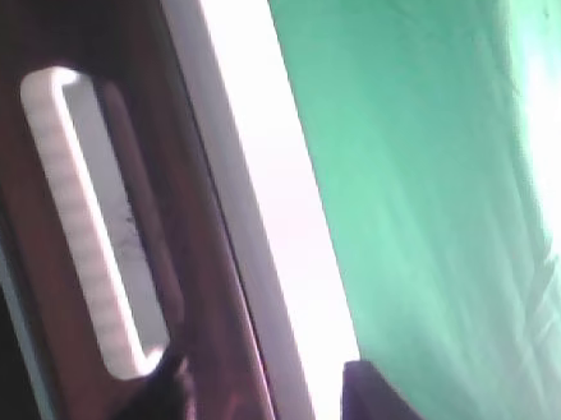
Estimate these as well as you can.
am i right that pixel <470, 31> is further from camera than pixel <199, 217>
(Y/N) Y
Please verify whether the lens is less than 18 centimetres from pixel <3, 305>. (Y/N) N
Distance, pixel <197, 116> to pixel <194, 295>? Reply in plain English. It's about 6.3 centimetres.
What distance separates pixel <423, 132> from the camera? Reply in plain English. Close to 42.9 centimetres.
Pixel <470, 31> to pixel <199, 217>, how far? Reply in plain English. Just about 27.2 centimetres.
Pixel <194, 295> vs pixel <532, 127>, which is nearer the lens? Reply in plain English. The closer one is pixel <194, 295>.
